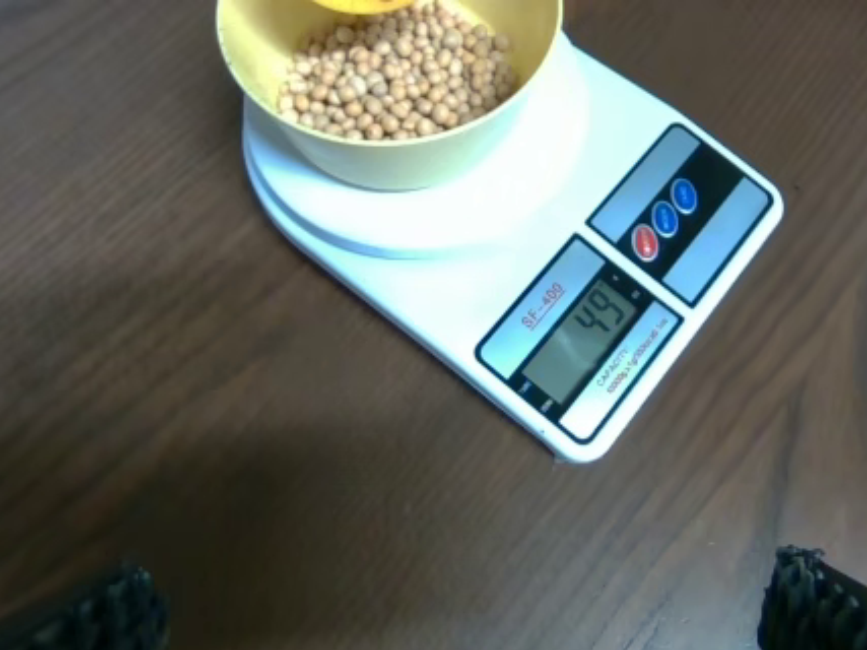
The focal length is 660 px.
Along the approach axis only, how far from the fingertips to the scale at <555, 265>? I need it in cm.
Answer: About 18.1 centimeters along the axis.
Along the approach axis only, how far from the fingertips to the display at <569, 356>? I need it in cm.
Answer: About 15.6 centimeters along the axis.
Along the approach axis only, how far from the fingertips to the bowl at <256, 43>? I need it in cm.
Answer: About 19.8 centimeters along the axis.
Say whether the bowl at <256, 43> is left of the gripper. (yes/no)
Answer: yes
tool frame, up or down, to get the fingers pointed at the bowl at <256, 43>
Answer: Shift up.
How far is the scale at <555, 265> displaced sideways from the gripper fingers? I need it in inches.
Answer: Estimate: 1.4 inches right.
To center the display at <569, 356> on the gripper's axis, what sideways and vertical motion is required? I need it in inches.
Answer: Go 1.5 inches right and 1.4 inches down.
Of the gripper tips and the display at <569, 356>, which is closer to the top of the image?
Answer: The display at <569, 356> is closer to the top edge than the gripper tips.
